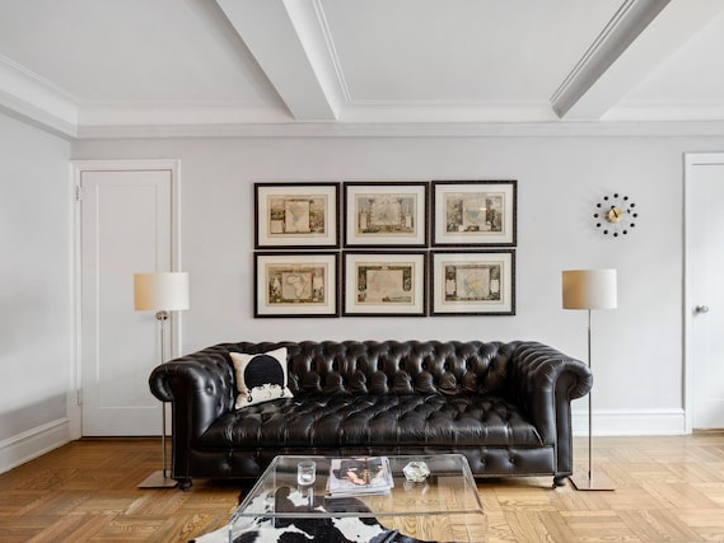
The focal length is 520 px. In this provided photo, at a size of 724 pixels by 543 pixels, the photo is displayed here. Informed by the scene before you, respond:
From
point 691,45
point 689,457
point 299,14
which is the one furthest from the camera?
point 689,457

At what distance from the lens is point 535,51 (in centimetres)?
331

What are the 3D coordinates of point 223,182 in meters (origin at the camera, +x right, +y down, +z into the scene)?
(-1.17, -0.75, 4.34)

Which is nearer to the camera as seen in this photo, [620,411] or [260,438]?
[260,438]

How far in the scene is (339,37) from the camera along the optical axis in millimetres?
3079

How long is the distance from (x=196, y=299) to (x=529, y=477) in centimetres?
285

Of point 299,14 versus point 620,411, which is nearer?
point 299,14

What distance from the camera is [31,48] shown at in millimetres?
3169

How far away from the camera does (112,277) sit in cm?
428

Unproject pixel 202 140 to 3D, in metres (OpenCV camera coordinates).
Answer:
(-1.34, -1.10, 4.34)

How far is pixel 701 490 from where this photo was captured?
323 centimetres

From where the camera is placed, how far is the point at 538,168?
173 inches

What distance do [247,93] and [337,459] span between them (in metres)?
2.78

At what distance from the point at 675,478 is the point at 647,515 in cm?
70

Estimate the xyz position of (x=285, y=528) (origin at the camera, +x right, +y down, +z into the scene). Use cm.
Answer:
(-37, 123, 247)

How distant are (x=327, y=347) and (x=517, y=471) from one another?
1.56m

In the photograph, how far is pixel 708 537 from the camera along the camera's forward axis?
2.65m

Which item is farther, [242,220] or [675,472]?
[242,220]

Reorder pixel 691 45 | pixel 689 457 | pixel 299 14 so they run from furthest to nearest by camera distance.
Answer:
1. pixel 689 457
2. pixel 691 45
3. pixel 299 14

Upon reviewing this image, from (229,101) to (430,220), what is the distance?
1.90 metres

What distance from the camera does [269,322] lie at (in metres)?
4.34

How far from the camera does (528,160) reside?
4.39 meters

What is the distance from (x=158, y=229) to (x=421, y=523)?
3.07m
